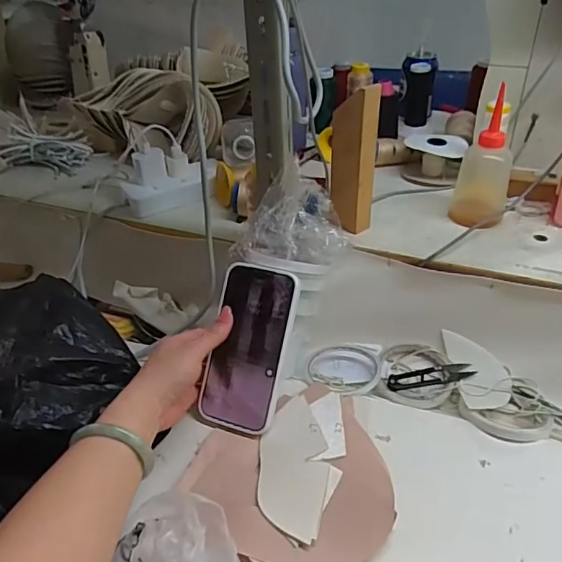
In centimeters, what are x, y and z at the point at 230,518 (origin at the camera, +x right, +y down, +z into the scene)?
(-4.3, 20.3, 44.4)

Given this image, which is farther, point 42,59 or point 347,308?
point 42,59

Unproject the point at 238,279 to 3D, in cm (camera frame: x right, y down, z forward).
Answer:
(-4.4, -0.2, 54.4)

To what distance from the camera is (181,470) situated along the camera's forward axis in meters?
0.497

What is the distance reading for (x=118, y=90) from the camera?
0.895m

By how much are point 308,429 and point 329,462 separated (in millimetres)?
43

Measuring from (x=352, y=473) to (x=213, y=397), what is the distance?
0.527ft

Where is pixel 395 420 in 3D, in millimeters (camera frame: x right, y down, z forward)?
(119, 145, 539)

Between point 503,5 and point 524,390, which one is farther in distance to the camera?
point 503,5

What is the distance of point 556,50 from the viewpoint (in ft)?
2.205

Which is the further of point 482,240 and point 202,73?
point 202,73

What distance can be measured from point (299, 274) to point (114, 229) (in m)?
0.344

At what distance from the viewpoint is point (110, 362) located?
0.533 meters

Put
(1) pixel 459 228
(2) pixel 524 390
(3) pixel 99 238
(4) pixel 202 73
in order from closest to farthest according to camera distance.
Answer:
(2) pixel 524 390, (1) pixel 459 228, (3) pixel 99 238, (4) pixel 202 73

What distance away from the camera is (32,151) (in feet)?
2.928

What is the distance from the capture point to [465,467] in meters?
0.492

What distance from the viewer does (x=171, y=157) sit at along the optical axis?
76.3cm

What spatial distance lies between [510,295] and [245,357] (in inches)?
12.17

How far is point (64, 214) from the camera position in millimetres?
793

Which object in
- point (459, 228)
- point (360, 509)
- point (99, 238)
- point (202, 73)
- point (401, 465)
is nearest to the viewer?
point (360, 509)

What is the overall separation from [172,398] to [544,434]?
0.369 meters

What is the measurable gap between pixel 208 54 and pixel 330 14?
1.329 meters

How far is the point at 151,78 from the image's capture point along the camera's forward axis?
0.898 meters
